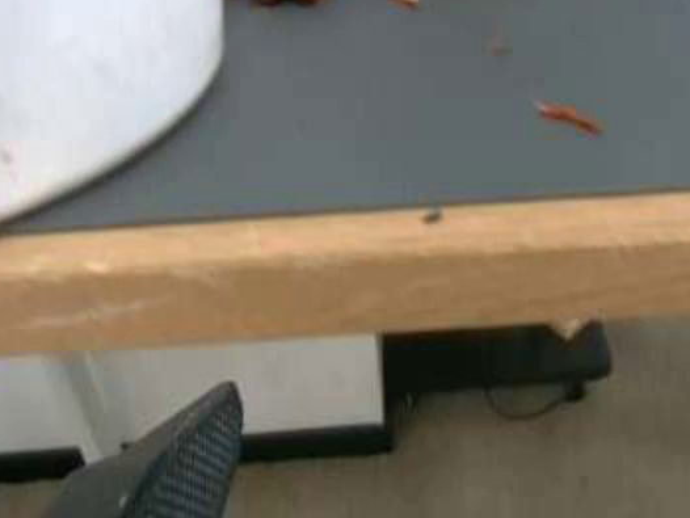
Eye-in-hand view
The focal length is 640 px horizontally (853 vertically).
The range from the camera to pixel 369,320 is 19.0 cm.
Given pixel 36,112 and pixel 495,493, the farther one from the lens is pixel 495,493.
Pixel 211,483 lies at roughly 11.0 cm from the camera.
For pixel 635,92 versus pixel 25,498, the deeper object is pixel 25,498.
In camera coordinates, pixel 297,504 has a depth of 110.1 cm.
